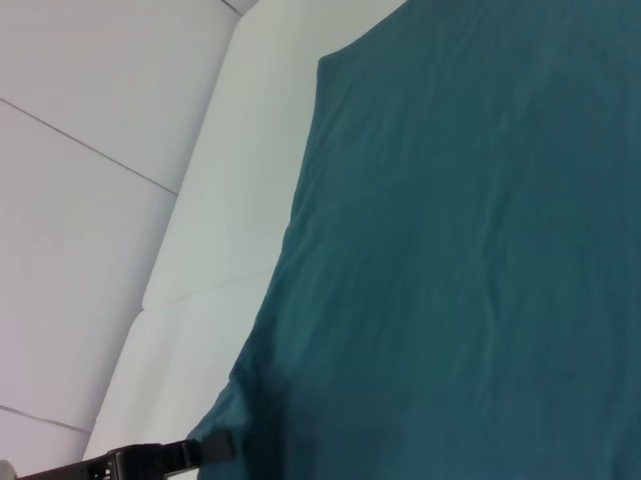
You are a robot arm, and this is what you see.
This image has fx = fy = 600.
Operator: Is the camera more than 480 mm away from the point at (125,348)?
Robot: Yes.
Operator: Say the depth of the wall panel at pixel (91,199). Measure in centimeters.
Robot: 91 cm.
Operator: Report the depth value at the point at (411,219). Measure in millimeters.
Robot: 500 mm.
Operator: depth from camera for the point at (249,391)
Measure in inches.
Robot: 22 in.
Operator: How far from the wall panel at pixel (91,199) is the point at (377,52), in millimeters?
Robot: 496 mm.
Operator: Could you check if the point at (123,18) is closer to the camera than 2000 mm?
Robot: Yes.
